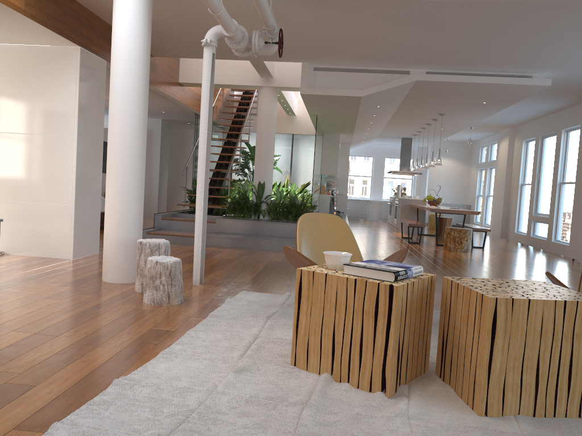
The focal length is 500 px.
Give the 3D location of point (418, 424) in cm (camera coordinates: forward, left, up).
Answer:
(200, -51, -82)

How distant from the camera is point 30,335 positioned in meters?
2.85

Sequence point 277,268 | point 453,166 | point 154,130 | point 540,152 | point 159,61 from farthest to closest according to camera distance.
point 453,166, point 154,130, point 540,152, point 159,61, point 277,268

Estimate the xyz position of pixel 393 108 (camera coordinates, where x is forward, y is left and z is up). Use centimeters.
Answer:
(923, -187, 201)

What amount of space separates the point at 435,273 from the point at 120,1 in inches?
175

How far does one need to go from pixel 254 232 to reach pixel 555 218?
5887mm

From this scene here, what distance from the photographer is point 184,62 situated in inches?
333

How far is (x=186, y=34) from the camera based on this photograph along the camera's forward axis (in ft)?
20.2

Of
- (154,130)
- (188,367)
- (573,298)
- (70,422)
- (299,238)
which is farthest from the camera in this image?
(154,130)

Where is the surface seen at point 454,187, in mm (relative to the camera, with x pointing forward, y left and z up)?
(16169, -5260, 975)

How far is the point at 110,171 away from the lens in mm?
4357

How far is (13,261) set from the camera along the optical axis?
16.7 ft

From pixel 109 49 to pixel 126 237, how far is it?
9.14 ft

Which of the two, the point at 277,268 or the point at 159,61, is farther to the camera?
the point at 159,61

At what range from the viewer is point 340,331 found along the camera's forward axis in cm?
241

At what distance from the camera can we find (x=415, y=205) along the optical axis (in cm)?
1145

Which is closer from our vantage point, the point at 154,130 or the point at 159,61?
the point at 159,61

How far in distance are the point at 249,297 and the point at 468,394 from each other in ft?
7.28

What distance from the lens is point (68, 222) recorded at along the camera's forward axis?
17.9ft

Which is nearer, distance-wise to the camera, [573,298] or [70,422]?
[70,422]

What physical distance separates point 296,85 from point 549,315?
6.76 metres

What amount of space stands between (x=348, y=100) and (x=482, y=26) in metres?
2.57

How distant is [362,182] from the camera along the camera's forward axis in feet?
56.1
